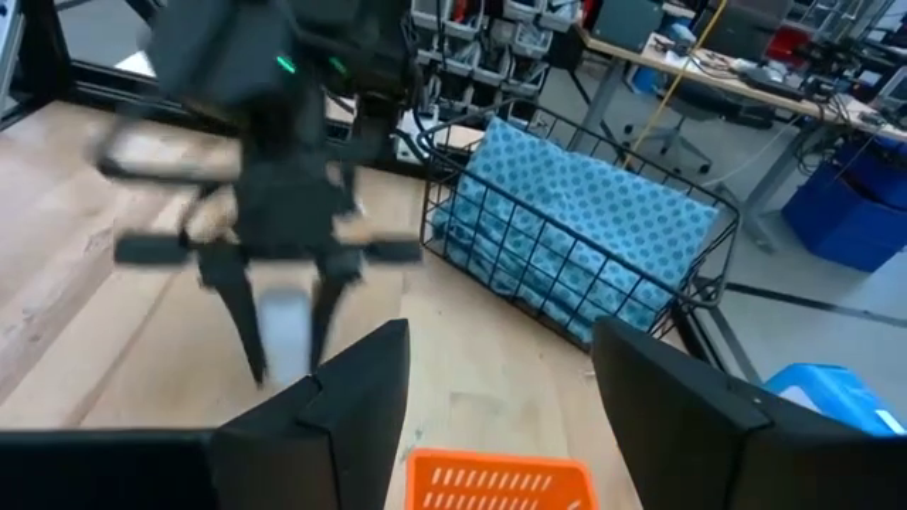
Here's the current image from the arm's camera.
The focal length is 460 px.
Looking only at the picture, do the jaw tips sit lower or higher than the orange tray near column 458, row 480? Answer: Higher.
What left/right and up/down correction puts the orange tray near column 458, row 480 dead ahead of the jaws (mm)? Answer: 9 mm left; 165 mm down.
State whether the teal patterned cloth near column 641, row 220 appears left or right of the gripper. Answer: Right.
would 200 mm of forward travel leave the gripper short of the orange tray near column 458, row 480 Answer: No.
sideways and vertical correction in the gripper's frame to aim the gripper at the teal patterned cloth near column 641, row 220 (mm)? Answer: 182 mm right; 75 mm down.
